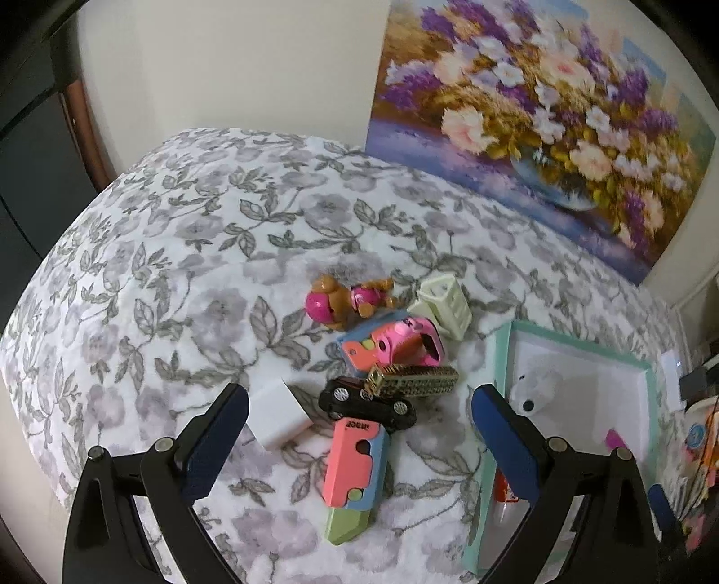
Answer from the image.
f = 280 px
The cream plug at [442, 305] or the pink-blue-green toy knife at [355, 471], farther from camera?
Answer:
The cream plug
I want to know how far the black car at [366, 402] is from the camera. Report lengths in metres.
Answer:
0.185 m
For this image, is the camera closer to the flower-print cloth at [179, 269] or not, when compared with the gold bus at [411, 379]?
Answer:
No
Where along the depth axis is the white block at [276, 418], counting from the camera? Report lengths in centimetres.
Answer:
17.8 cm
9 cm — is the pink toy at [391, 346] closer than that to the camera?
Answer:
No
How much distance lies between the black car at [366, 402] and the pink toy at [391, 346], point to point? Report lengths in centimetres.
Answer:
4.3 cm
